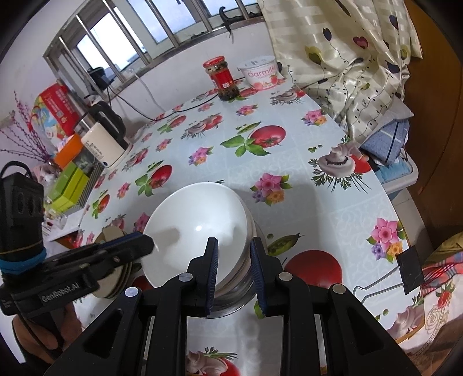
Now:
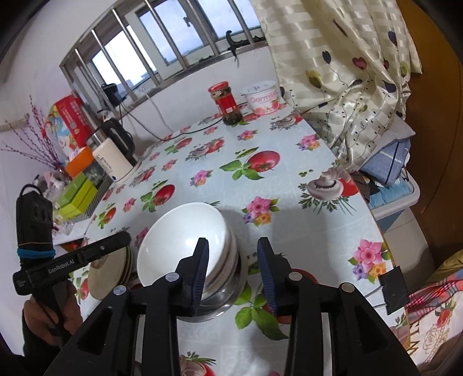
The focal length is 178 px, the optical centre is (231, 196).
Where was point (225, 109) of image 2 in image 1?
[221, 84]
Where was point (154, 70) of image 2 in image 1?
[143, 50]
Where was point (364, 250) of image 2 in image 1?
[381, 228]
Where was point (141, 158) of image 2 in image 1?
[133, 140]
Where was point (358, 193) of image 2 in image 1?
[371, 170]
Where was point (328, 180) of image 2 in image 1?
[339, 156]
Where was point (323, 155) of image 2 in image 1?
[331, 131]
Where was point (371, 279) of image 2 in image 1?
[389, 259]
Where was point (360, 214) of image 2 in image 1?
[375, 192]
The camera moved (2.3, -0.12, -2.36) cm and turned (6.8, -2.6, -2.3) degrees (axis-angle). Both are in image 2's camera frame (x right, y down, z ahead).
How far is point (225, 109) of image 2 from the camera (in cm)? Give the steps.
In image 1: (221, 84)
Lens distortion: too large to triangulate
Estimated depth ≈ 49.1 cm
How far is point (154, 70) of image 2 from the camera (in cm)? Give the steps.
In image 1: (143, 50)
Lens distortion: too large to triangulate
Estimated depth ≈ 60.6 cm
